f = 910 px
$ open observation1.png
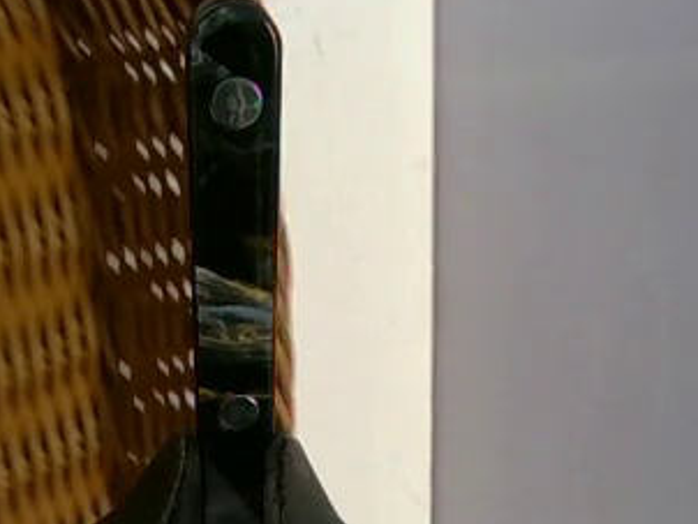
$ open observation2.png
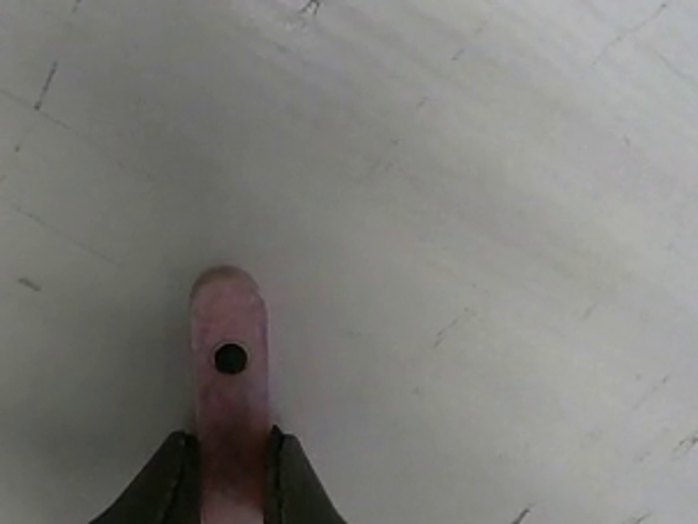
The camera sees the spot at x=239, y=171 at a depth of 0.132 metres.
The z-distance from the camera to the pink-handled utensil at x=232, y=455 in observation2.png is 0.142 metres.
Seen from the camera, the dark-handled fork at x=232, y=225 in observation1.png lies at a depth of 0.115 metres.
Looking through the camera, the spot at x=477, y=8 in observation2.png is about 0.132 metres away.
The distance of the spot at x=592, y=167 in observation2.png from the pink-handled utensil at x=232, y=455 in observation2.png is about 0.072 metres.
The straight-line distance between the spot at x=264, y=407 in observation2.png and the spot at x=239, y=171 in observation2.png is 0.037 metres.
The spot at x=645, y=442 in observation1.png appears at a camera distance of 0.363 metres.
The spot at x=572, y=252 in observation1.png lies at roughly 0.374 metres from the camera.
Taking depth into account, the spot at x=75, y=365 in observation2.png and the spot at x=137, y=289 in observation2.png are 0.016 metres apart.
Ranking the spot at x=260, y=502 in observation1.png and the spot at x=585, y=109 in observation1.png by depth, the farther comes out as the spot at x=585, y=109 in observation1.png.
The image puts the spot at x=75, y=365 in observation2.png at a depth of 0.136 metres.
